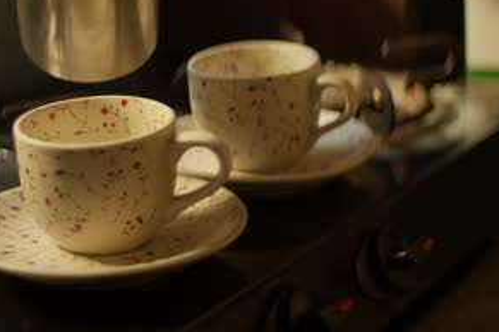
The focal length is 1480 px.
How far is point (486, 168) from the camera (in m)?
1.007
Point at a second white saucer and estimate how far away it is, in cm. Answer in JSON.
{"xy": [304, 171], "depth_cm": 87.0}
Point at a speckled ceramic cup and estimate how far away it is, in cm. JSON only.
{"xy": [107, 170], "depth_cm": 72.2}
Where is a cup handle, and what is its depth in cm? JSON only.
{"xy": [211, 183], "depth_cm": 77.9}
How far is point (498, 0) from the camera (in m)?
1.194
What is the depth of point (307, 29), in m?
1.295
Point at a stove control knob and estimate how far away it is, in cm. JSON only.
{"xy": [391, 262], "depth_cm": 85.9}
